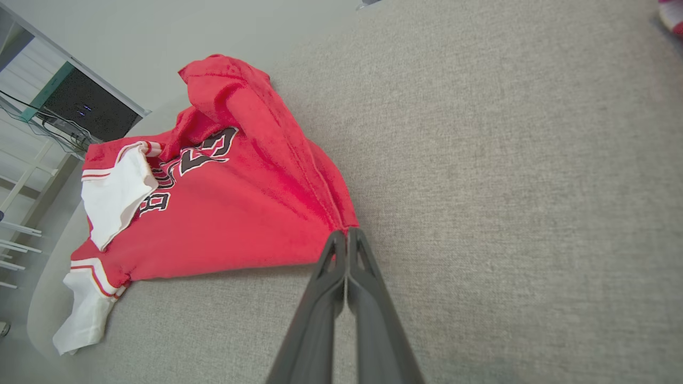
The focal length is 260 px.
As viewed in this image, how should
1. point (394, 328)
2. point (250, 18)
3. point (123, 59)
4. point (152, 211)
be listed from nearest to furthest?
point (394, 328) → point (152, 211) → point (250, 18) → point (123, 59)

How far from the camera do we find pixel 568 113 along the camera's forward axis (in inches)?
5.31

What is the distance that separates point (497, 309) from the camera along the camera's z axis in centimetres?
11.4

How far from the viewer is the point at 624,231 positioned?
0.337 feet

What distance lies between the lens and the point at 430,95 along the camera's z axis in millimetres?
183

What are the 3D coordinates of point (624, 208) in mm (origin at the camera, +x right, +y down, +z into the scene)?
(121, -2, 106)

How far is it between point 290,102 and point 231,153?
0.255 feet

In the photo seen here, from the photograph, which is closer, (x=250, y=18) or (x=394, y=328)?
(x=394, y=328)

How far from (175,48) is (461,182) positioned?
3.206ft

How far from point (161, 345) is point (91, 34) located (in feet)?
3.504

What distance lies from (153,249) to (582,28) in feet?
1.189

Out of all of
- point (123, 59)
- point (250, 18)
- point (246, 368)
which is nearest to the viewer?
point (246, 368)

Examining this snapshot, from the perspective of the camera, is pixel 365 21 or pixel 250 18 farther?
pixel 250 18

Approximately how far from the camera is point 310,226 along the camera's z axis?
163 mm

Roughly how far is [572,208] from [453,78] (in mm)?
116

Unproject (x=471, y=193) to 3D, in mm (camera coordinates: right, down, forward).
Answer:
(70, -10, 138)

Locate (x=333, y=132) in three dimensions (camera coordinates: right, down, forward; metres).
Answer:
(-0.006, -0.064, 0.210)

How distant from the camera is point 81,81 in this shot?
5.373 ft

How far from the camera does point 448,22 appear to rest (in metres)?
0.215

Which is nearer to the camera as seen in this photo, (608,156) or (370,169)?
(608,156)

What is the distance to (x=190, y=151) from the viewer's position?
273 mm

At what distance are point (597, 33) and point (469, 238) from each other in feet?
0.508

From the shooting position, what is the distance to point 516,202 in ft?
0.417
